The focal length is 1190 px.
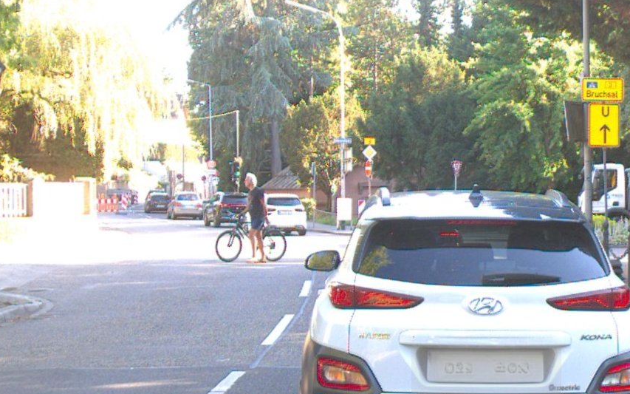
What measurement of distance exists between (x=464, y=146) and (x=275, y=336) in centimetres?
4744

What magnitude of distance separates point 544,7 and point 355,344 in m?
20.0

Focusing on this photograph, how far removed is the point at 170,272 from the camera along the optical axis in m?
22.9

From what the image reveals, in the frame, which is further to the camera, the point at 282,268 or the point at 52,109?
the point at 52,109

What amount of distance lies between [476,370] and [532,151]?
172 ft

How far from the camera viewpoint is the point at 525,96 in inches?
2256

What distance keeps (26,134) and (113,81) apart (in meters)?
8.22

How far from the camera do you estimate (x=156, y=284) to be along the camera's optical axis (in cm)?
2068

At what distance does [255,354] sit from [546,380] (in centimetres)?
641

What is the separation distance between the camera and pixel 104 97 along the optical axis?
105 ft

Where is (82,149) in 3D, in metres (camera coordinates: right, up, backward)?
(-7.59, 1.49, -40.24)

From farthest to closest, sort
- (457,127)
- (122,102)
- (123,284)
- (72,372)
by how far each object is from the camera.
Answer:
(457,127) → (122,102) → (123,284) → (72,372)

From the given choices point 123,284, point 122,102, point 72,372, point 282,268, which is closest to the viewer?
point 72,372

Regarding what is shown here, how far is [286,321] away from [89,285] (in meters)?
7.08

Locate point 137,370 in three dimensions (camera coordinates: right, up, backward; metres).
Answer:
(-1.56, -1.46, -10.79)

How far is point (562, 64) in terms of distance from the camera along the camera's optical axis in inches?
2194

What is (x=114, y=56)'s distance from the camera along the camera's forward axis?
32.2m

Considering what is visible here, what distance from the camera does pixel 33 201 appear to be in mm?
32112

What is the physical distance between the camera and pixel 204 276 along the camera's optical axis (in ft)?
72.6

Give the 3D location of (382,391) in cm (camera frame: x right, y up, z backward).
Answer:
(30, -83, -537)

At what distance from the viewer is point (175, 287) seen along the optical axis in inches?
795

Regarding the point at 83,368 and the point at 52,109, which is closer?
the point at 83,368

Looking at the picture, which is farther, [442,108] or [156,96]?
[442,108]
